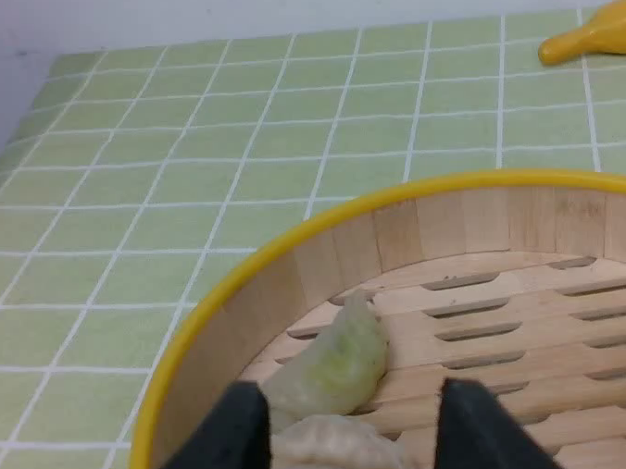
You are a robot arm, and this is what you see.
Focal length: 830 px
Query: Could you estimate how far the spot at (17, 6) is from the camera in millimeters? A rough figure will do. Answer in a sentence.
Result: I'd estimate 629 mm.
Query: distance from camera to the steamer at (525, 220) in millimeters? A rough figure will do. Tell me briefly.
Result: Depth: 372 mm.
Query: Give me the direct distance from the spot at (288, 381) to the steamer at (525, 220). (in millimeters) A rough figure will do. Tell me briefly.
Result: Close to 134 mm.
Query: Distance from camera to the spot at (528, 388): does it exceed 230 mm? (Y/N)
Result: Y
